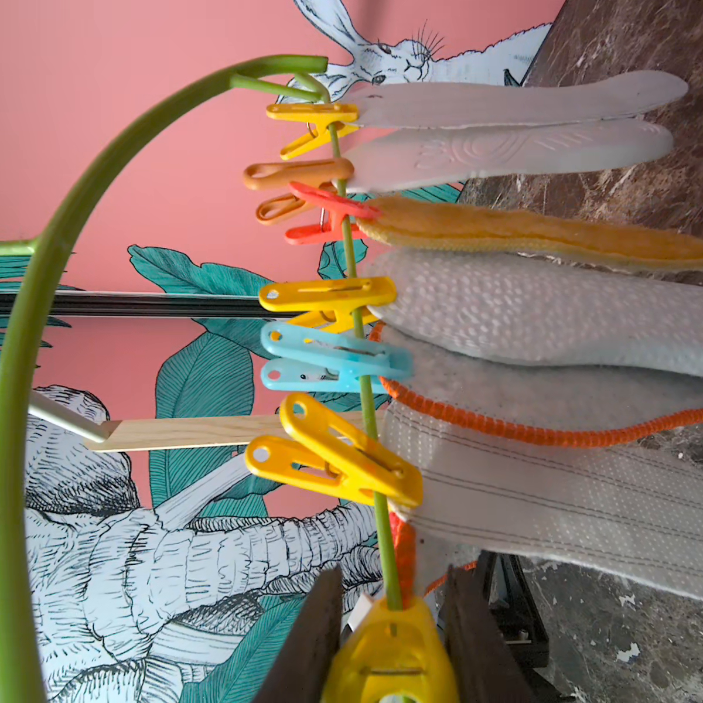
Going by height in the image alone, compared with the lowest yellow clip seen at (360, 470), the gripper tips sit lower.
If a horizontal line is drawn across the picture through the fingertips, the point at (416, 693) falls below it.
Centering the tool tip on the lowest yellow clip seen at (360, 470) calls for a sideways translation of 0.9 centimeters to the left.
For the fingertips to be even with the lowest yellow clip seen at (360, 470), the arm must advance 2.7 centimeters.
